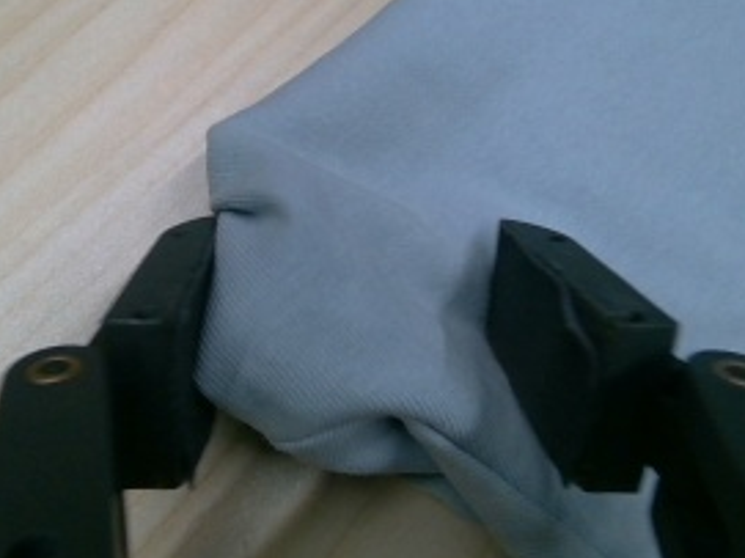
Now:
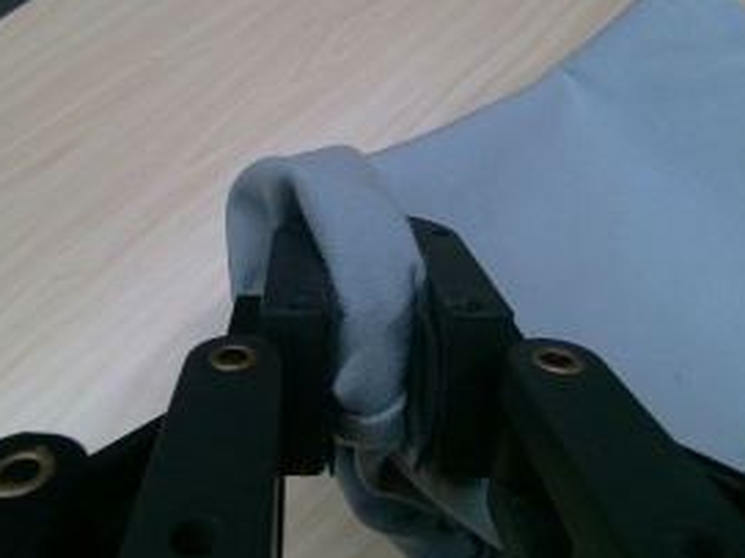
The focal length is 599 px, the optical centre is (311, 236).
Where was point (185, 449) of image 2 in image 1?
on the gripper
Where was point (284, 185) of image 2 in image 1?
moved
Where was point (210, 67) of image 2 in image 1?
out of view
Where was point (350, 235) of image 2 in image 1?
moved
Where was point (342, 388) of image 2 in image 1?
moved
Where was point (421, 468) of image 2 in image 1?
on the gripper
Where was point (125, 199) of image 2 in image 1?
out of view
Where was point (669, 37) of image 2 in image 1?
out of view
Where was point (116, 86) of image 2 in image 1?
out of view
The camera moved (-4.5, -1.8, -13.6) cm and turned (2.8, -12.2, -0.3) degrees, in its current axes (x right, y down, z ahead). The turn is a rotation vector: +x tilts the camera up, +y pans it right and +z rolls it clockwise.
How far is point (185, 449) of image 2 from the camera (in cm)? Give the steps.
In image 1: it moves with the camera, so can't triangulate
Estimated depth ≈ 5.8 cm
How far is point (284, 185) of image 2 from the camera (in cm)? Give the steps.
In image 1: it moved, so can't triangulate
Estimated depth ≈ 10.9 cm
